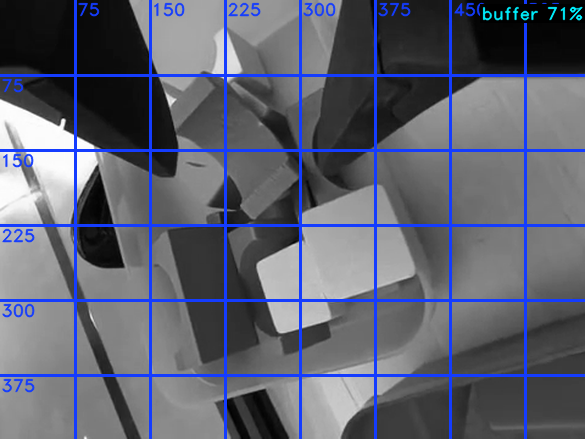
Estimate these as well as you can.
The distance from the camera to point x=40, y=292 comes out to 173 cm.
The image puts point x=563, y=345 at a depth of 11 cm.
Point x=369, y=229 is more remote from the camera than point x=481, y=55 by 8 cm.
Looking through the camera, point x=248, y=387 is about 16 cm away.
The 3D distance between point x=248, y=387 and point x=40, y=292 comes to 193 cm.
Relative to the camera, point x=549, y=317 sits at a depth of 16 cm.
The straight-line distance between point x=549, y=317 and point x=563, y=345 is 6 cm.
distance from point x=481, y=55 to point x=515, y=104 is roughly 16 cm
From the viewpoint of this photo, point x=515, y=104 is 17 cm away.
